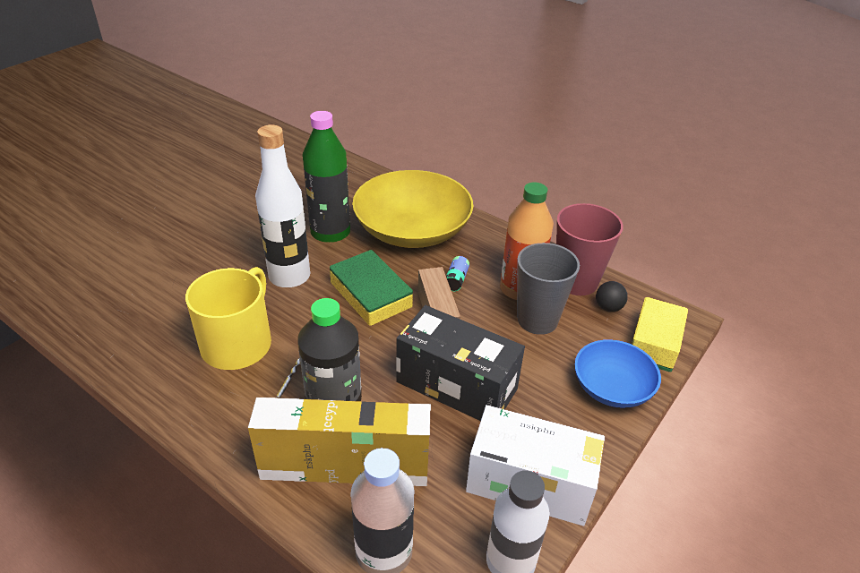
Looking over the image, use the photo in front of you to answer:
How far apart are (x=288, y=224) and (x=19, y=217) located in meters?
0.49

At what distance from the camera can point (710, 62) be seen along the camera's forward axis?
3259mm

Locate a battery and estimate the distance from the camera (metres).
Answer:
(457, 272), 0.977 metres

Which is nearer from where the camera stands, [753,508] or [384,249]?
[384,249]

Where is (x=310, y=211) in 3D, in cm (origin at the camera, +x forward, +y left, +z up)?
(103.8, 18.0, 11.2)

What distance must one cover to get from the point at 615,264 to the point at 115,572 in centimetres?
152.8

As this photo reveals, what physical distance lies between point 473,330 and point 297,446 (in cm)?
24.3

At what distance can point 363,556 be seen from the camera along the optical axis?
0.65 meters

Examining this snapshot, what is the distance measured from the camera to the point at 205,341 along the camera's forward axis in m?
0.83

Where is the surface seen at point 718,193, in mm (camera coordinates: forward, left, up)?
(2406, -1007, 323)

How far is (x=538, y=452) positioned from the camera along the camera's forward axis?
698 mm

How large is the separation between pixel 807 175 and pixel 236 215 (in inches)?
87.41

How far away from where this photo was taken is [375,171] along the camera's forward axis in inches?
47.95

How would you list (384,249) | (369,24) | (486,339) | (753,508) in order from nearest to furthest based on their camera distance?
(486,339) < (384,249) < (753,508) < (369,24)

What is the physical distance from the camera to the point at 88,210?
1.10 metres

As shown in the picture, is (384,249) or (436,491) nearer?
(436,491)

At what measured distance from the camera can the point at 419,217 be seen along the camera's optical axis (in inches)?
43.76

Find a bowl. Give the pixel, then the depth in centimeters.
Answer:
(412, 208), 112.8 centimeters

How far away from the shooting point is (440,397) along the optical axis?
32.52 inches
